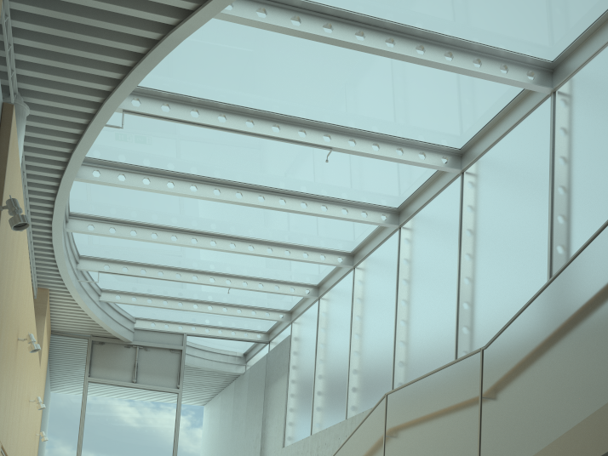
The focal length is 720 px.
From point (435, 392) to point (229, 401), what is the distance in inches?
441

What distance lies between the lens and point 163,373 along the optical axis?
15.8 metres

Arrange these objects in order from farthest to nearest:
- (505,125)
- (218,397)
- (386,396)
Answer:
1. (218,397)
2. (505,125)
3. (386,396)

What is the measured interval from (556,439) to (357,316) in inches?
312

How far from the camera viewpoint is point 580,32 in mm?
7516

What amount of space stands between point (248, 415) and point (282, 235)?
229 inches

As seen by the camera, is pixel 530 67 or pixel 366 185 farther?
pixel 366 185

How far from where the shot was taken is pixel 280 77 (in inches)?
321

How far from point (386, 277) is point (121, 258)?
464cm

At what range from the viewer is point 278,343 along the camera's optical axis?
52.9ft

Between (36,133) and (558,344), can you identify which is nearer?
(558,344)

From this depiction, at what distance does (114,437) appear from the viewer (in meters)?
14.9

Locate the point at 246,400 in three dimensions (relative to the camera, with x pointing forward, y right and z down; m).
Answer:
(16.12, -1.31, 3.73)

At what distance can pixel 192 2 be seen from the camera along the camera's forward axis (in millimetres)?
6393

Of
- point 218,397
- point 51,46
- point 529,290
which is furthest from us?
point 218,397

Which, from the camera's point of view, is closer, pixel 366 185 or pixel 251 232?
pixel 366 185

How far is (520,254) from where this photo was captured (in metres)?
7.69

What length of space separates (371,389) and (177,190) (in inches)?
151

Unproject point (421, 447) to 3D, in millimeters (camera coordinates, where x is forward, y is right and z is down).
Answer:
(5380, 907, 1619)

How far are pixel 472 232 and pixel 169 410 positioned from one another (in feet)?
29.8

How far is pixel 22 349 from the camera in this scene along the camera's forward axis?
7.89m

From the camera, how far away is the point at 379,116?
28.7 feet

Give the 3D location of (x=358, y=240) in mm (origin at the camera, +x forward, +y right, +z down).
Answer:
(11937, 848, 199)
